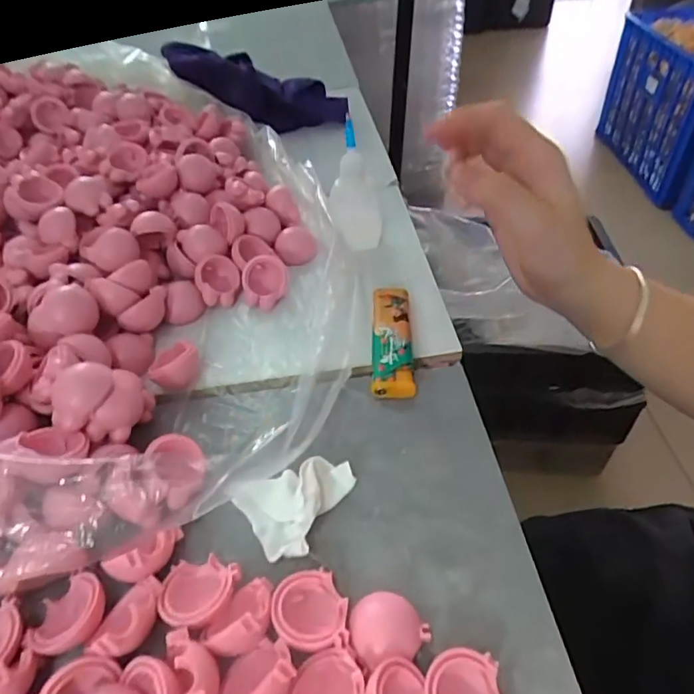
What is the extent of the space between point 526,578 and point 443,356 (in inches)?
5.00

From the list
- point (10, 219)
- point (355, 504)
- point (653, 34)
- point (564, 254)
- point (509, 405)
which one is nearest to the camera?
point (355, 504)

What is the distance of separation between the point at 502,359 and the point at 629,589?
1.739 feet

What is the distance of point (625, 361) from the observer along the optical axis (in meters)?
0.34

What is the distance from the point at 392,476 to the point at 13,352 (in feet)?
0.65

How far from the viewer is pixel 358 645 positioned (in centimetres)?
19.5

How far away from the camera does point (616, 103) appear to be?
2071 mm

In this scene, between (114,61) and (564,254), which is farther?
(114,61)

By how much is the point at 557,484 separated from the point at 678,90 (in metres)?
1.43

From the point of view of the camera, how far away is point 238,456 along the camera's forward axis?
26.1cm

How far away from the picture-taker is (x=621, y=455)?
1004 mm

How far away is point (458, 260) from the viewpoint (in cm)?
95.6

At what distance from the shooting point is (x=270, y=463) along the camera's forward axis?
0.826 feet

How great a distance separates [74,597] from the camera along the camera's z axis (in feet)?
0.69

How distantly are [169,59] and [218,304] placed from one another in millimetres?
294

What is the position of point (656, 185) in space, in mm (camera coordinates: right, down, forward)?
(1121, -586, 1866)

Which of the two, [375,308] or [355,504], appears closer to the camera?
[355,504]

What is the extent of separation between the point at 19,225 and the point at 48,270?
0.08 m

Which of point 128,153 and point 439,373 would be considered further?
point 128,153

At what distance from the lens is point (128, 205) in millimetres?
342

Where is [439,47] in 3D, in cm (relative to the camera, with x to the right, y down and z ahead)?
(33.4, -108.0, 185.8)

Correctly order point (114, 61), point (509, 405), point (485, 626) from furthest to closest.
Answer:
point (509, 405)
point (114, 61)
point (485, 626)

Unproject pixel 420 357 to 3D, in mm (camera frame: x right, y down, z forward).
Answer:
(43, 6, 300)
